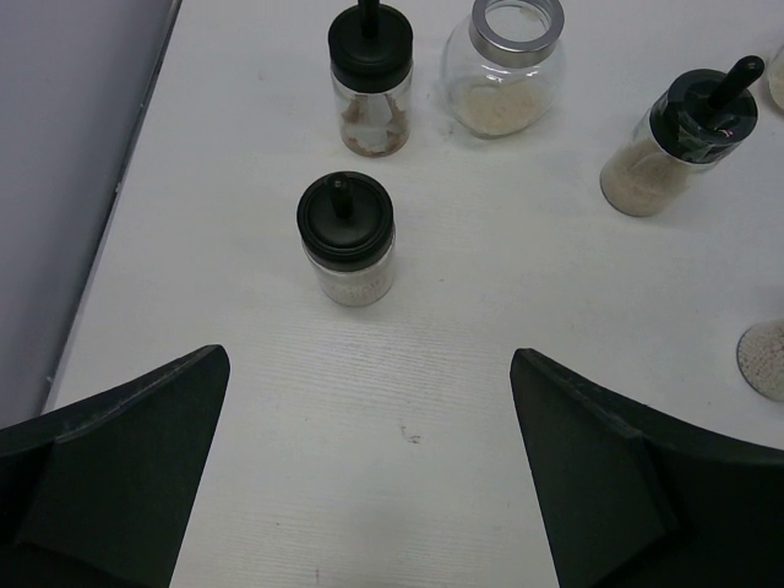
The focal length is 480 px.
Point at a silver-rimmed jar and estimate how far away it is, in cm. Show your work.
Location: (502, 61)
Edges: (441, 69), (564, 69)
Apparent size = 564 - 441 = 123 px
Physical size ≈ 9.9 cm
Distance from the camera = focal length * physical size / apparent size = 480 * 9.9 / 123 = 38.6 cm
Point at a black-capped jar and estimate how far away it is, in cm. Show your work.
Location: (344, 213)
Edges: (301, 238), (395, 238)
Apparent size = 395 - 301 = 94 px
Physical size ≈ 5.9 cm
Distance from the camera = focal length * physical size / apparent size = 480 * 5.9 / 94 = 30.1 cm
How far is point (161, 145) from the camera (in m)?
0.44
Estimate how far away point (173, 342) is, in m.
0.39
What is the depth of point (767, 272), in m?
0.40
